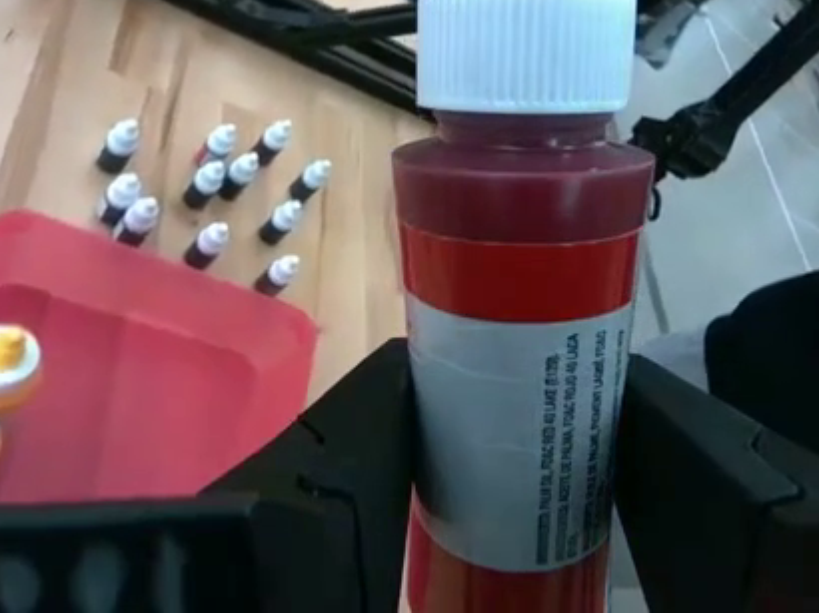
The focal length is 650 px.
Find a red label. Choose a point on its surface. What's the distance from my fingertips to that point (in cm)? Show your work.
Where the fingertips would meet: at (517, 373), depth ~ 11.0 cm
Red label: at (494, 282), depth ~ 7.6 cm
Forward = object depth - fingertip depth = 7.6 - 11.0 = -3.4 cm
Right of the fingertips ~ -0.6 cm
Down from the fingertips ~ -1.6 cm
Distance = sqrt(forward**2 + right**2 + down**2) = sqrt((-3.4)**2 + (-0.6)**2 + (-1.6)**2) = 3.8 cm
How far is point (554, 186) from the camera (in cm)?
7.2
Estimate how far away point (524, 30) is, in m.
0.07
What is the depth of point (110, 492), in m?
0.36
